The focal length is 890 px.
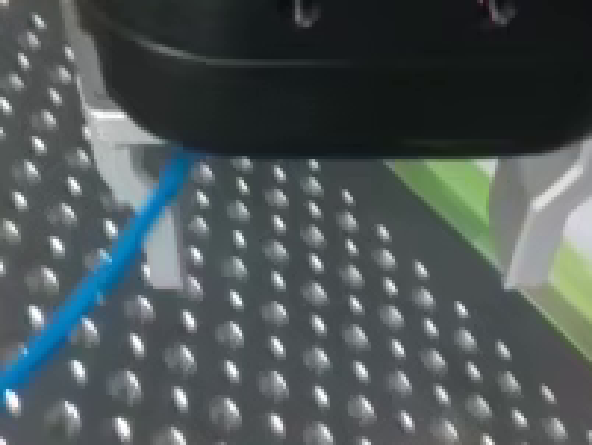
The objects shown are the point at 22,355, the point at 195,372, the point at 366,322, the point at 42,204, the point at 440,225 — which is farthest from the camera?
the point at 440,225

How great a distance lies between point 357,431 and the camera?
26.0cm

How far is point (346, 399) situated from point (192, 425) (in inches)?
2.03

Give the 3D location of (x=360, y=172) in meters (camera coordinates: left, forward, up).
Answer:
(-0.026, 0.355, 0.020)

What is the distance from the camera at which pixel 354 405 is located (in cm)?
26.7

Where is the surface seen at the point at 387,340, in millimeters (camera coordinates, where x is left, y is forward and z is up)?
(-30, 293, -39)

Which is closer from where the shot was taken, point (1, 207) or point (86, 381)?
point (86, 381)

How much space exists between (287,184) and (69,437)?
139mm

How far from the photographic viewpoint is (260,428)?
9.70 inches

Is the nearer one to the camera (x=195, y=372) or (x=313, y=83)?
(x=313, y=83)

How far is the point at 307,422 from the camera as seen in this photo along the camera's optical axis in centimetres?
25.5

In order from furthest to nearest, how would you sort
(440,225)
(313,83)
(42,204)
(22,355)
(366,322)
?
(440,225)
(366,322)
(42,204)
(22,355)
(313,83)

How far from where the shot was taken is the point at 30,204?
27.1 cm

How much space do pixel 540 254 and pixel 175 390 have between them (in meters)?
0.120

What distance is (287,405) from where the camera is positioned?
0.257 metres

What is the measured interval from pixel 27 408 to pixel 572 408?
183mm

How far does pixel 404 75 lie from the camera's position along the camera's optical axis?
8.3cm

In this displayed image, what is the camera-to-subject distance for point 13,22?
0.334 metres

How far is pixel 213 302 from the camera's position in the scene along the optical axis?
0.273 metres

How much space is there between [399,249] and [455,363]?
0.051 metres

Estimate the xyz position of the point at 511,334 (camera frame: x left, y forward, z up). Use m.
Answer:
(-0.077, 0.322, -0.040)

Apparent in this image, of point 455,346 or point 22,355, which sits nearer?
point 22,355
